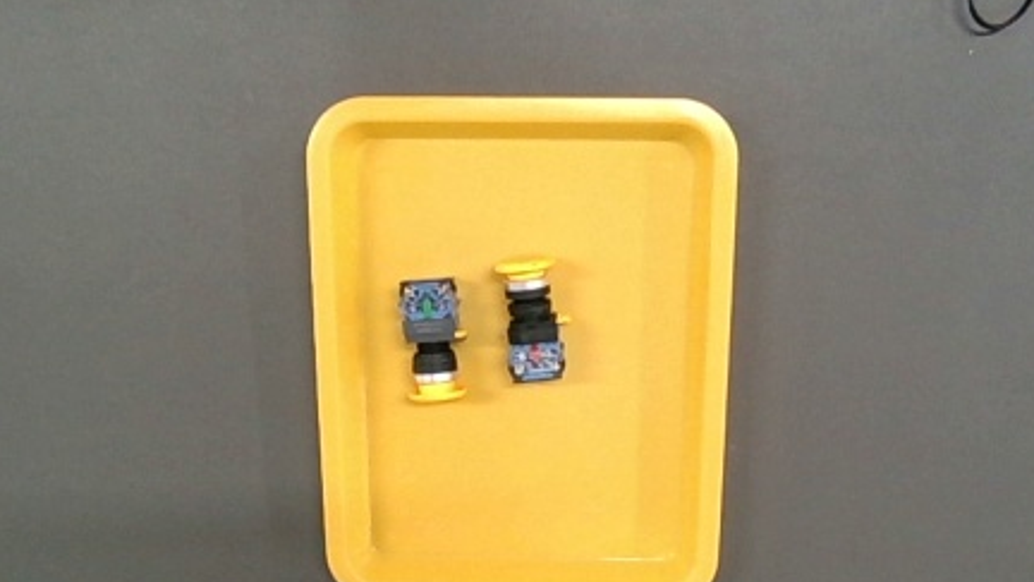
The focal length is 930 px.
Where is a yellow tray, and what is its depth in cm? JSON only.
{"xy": [558, 494], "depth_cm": 64.4}
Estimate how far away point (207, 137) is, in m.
0.600
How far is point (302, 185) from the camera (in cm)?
60.4
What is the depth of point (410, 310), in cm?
58.4
